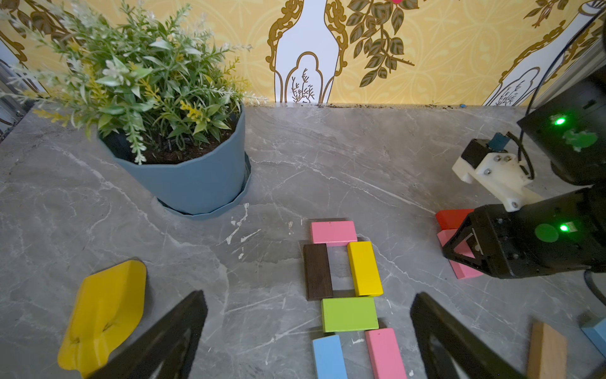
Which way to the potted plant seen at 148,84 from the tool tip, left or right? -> That's left.
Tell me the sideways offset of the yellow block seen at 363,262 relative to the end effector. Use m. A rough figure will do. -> It comes to 0.07 m to the right.
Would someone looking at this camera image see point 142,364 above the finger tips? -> No.
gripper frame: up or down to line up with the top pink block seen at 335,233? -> Move the gripper down.
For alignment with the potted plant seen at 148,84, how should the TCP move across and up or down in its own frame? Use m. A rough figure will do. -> Move the gripper 0.12 m to the left and 0.08 m up.
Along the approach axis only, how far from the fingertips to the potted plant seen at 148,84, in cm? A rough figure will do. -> Roughly 11 cm.
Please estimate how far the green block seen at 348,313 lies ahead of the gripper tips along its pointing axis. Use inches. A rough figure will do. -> Around 3 in forward.
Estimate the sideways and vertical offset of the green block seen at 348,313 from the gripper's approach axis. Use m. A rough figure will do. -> To line the gripper up with the green block seen at 348,313 in its own frame, it should move 0.05 m to the right and 0.14 m down.
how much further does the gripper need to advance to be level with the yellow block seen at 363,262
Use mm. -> Looks like 132 mm.
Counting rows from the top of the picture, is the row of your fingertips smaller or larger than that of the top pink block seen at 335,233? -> The row number is larger for the fingertips.
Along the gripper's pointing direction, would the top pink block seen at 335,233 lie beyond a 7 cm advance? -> yes
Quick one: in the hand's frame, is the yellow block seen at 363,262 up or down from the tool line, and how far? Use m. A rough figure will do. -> It's 0.11 m down.
